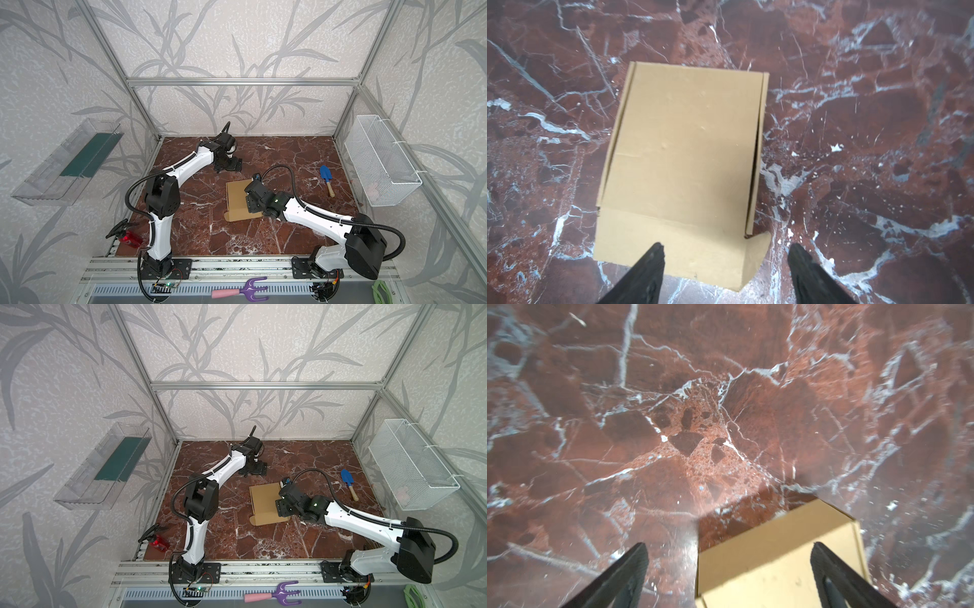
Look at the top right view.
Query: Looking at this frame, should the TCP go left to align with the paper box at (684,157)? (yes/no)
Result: yes
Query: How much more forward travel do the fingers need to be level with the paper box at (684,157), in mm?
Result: 91
